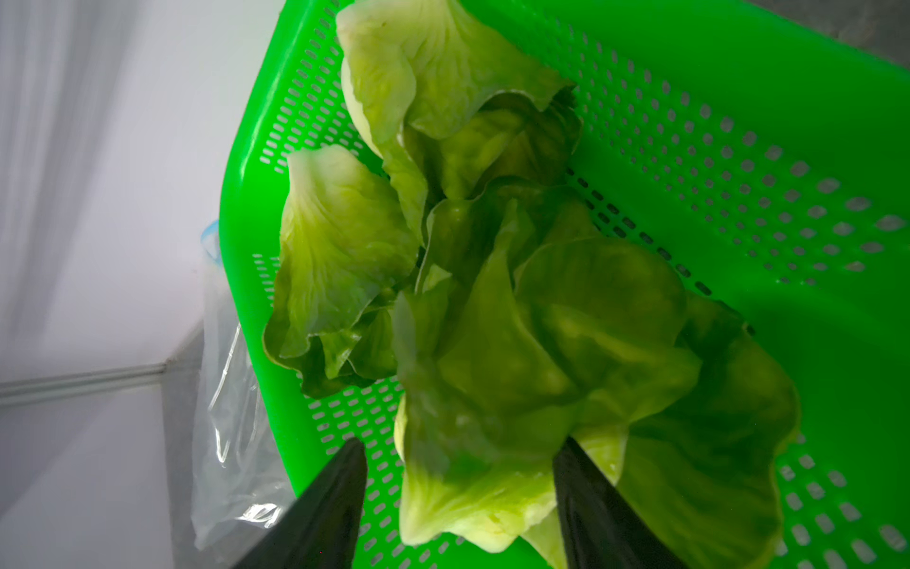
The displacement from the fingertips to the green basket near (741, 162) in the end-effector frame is 10.1 centimeters to the right, 7.1 centimeters up and 5.7 centimeters forward.
